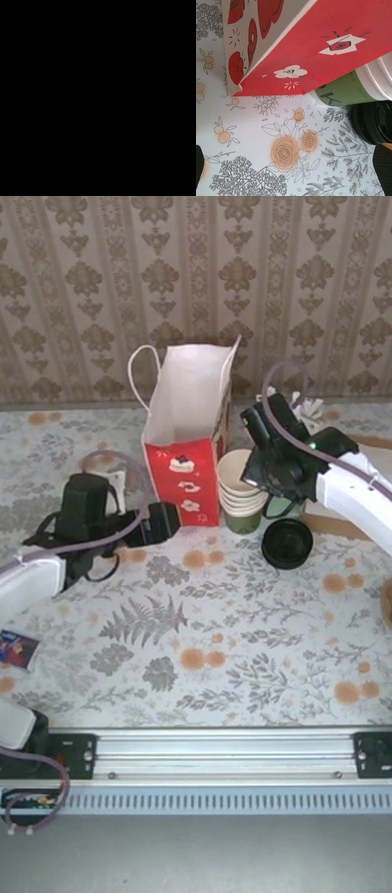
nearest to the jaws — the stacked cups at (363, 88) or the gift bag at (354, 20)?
The gift bag
